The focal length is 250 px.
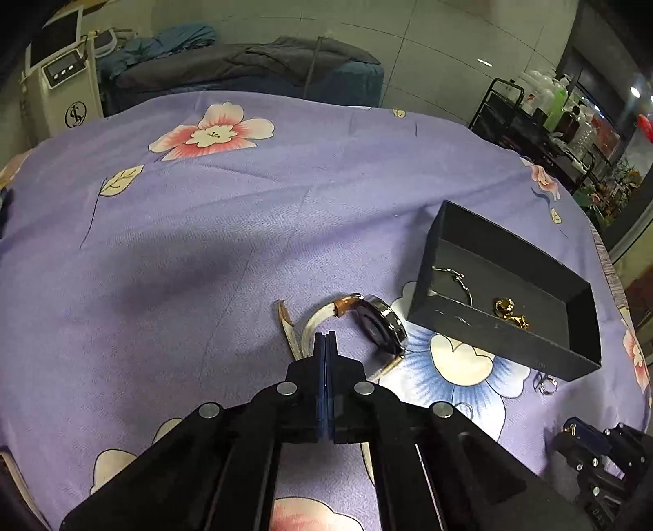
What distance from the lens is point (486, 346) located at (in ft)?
0.497

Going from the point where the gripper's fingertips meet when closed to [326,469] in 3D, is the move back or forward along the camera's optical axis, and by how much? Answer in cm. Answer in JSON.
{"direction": "back", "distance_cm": 2.3}

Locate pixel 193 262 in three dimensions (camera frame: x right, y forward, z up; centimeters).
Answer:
(-8.8, 15.0, 0.8)

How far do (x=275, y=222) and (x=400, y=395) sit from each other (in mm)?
137

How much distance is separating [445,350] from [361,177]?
0.164 m

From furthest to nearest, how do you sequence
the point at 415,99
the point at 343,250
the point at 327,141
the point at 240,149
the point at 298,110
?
the point at 415,99
the point at 298,110
the point at 327,141
the point at 240,149
the point at 343,250

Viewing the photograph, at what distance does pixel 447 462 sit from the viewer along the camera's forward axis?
0.157 ft

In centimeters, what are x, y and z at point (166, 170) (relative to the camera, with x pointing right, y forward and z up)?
(-15.2, 18.7, 10.0)

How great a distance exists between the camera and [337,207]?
0.178m

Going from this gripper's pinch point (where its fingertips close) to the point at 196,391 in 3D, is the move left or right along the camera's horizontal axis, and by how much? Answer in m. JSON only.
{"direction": "left", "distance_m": 0.076}

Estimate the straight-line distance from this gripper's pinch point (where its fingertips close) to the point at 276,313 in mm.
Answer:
42

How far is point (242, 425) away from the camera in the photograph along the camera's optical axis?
2.49 inches

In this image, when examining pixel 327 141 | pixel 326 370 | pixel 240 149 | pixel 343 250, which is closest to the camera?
pixel 326 370

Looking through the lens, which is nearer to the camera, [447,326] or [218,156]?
[447,326]

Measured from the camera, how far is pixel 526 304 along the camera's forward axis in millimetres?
181

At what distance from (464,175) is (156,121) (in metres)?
0.451

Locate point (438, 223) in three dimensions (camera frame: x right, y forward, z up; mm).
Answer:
(84, 170, 38)

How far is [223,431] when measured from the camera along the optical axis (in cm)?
6.4

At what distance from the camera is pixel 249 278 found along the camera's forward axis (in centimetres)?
16.2

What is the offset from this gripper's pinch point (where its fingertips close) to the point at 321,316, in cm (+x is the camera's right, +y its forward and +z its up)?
(-0.3, 2.1, 1.0)

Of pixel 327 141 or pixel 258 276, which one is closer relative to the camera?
pixel 258 276

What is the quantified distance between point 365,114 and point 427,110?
3.436ft

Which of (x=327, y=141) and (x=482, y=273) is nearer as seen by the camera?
(x=482, y=273)

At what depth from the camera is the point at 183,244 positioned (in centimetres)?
15.1

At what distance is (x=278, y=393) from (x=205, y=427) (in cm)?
2.8

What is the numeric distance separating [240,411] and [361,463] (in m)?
0.086

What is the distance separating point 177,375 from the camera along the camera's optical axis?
0.402ft
